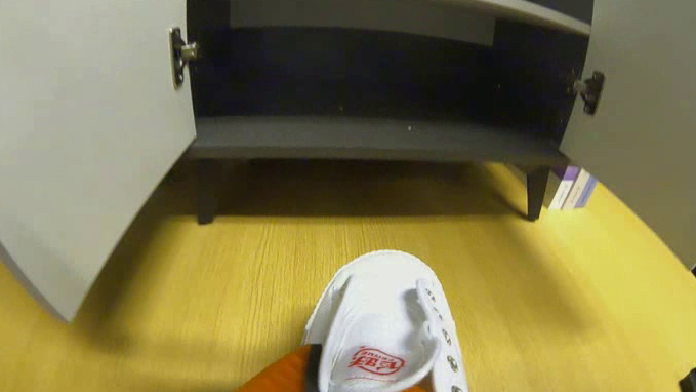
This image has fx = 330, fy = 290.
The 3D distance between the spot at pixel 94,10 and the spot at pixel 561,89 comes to 0.50 m.
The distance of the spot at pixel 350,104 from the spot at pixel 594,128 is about 0.33 m.
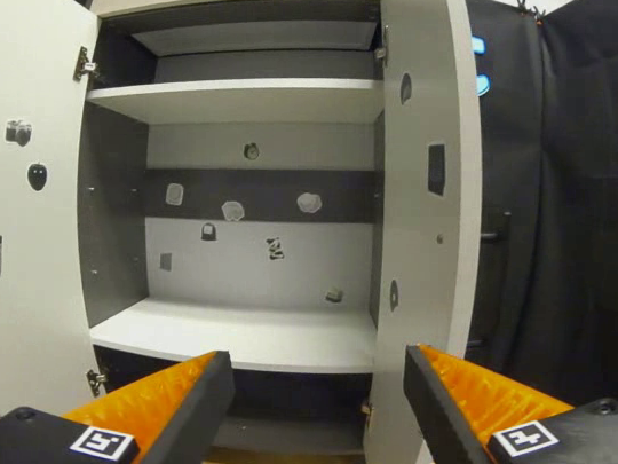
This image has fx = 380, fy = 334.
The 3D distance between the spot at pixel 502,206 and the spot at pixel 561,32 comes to 0.70 m.
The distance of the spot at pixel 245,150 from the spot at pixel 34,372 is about 0.60 m.
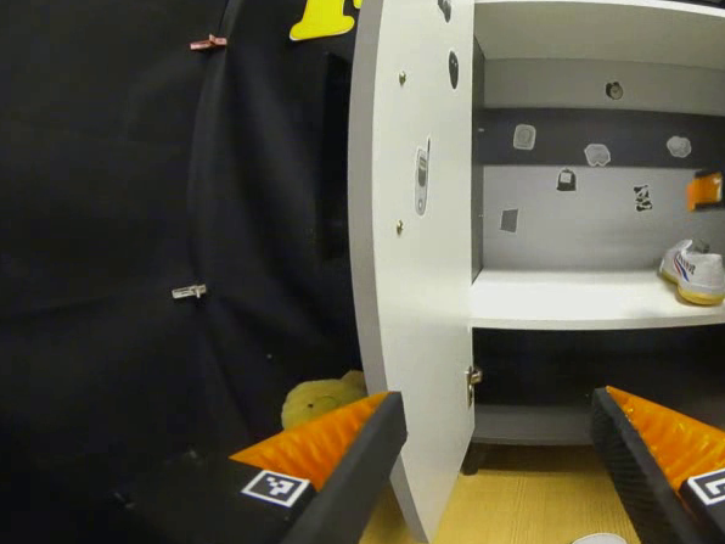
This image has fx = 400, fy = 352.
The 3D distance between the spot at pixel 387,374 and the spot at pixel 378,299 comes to 0.05 m.
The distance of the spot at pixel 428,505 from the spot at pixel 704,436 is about 0.29 m.
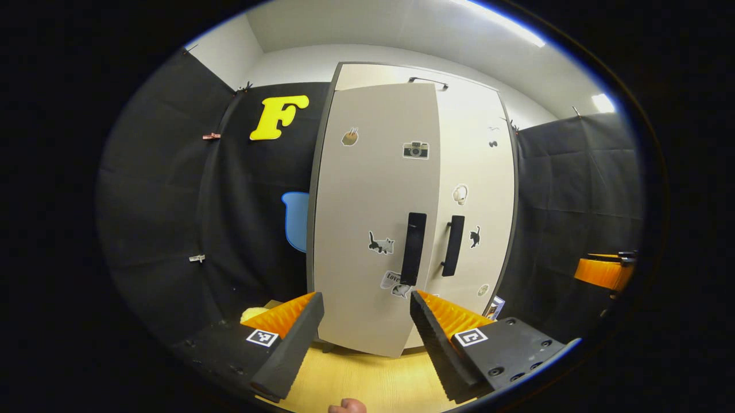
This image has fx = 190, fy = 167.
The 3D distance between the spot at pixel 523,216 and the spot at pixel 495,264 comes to 0.44 m.
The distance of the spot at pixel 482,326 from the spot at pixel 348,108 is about 0.46 m.
